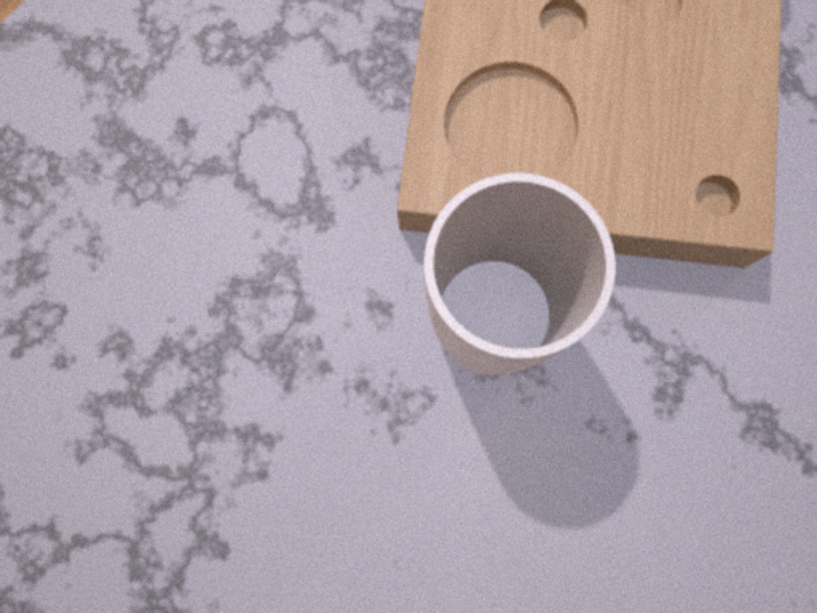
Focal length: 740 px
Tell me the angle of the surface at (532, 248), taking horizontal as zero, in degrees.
87 deg.
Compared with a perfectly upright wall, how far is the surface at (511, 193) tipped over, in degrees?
0 deg.
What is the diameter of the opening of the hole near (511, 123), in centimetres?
5 cm.
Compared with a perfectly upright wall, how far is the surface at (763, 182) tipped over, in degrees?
90 deg.
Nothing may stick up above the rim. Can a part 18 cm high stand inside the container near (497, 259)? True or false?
False.
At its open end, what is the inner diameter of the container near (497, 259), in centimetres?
5 cm.
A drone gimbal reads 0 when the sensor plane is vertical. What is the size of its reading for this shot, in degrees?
79 deg.
